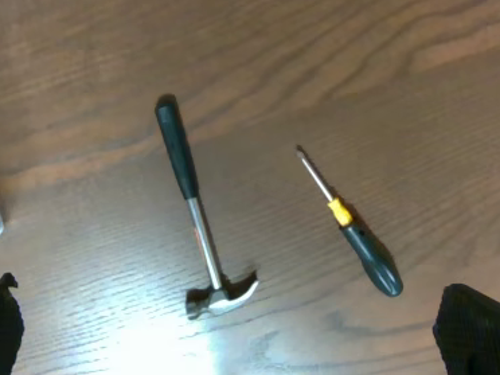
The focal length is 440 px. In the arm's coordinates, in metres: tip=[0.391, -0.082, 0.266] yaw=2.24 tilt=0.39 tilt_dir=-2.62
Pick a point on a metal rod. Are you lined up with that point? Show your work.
Metal rod: at (196, 211)
Where the gripper would land: (206, 189)
Error right in the picture: about -0.008 m
Error up in the picture: about -0.019 m
Picture right, in the arm's axes = (cos(yaw), sin(yaw)) = (cos(2.24), sin(2.24)) = (-0.620, 0.784)
Picture up, in the arm's axes = (-sin(yaw), cos(yaw)) = (-0.784, -0.620)
Move = error right * picture right + error up * picture up = -0.008 * (-0.620, 0.784) + (-0.019) * (-0.784, -0.620) = (0.020, 0.006) m
Target = tip + move = (0.391, -0.082) + (0.020, 0.006) = (0.411, -0.076) m
Distance to move = sqrt(0.020^2 + 0.006^2) = 0.021 m
Lined up (within 0.02 m)? 0.021 >= 0.02, so no
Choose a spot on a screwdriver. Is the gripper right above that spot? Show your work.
Screwdriver: at (379, 268)
Where the gripper would land: (206, 189)
Error right in the picture: about 0.147 m
Error up in the picture: about -0.065 m
Picture right, in the arm's axes = (cos(yaw), sin(yaw)) = (cos(2.24), sin(2.24)) = (-0.620, 0.784)
Picture up, in the arm's axes = (-sin(yaw), cos(yaw)) = (-0.784, -0.620)
Move = error right * picture right + error up * picture up = 0.147 * (-0.620, 0.784) + (-0.065) * (-0.784, -0.620) = (-0.040, 0.156) m
Target = tip + move = (0.391, -0.082) + (-0.040, 0.156) = (0.351, 0.074) m
Distance to move = sqrt((-0.040)^2 + 0.156^2) = 0.161 m
Lined up (within 0.02 m)? 0.161 >= 0.02, so no
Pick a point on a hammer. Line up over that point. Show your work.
Hammer: at (218, 299)
Where the gripper would land: (206, 189)
Error right in the picture: about 0.011 m
Error up in the picture: about -0.094 m
Picture right, in the arm's axes = (cos(yaw), sin(yaw)) = (cos(2.24), sin(2.24)) = (-0.620, 0.784)
Picture up, in the arm's axes = (-sin(yaw), cos(yaw)) = (-0.784, -0.620)
Move = error right * picture right + error up * picture up = 0.011 * (-0.620, 0.784) + (-0.094) * (-0.784, -0.620) = (0.067, 0.067) m
Target = tip + move = (0.391, -0.082) + (0.067, 0.067) = (0.458, -0.015) m
Distance to move = sqrt(0.067^2 + 0.067^2) = 0.095 m
Lined up to begin with (within 0.02 m)? 0.095 >= 0.02, so no
